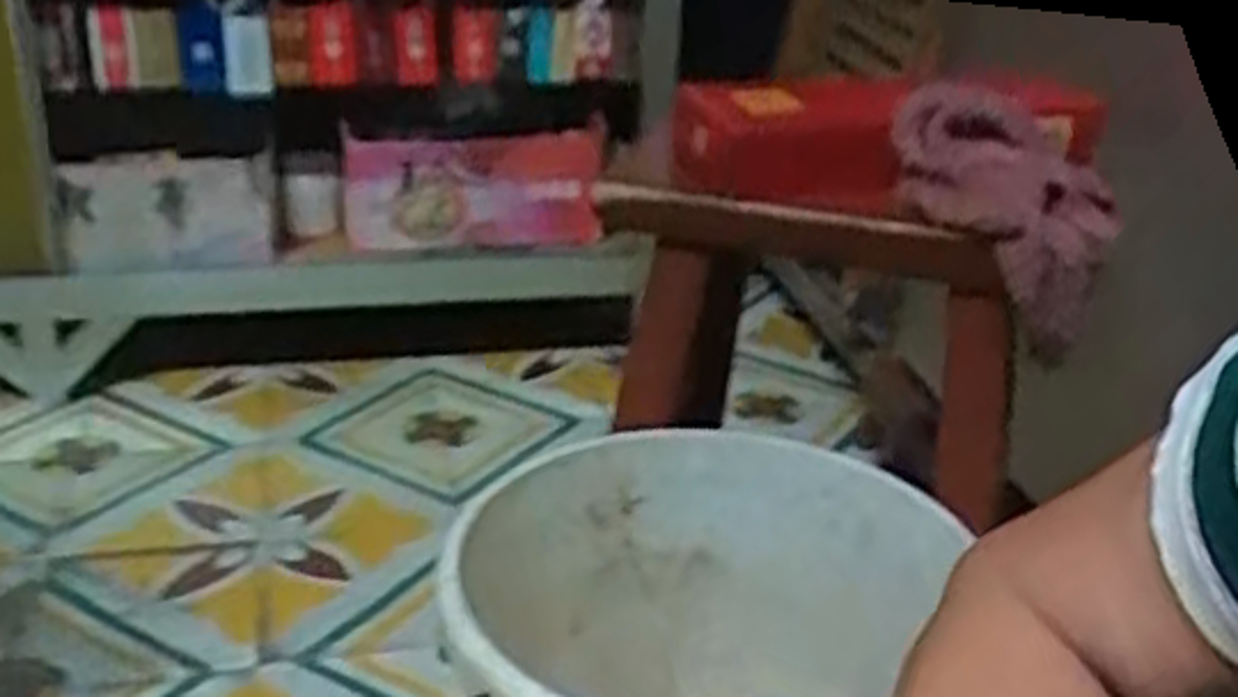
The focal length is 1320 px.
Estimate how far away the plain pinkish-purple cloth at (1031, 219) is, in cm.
79.8
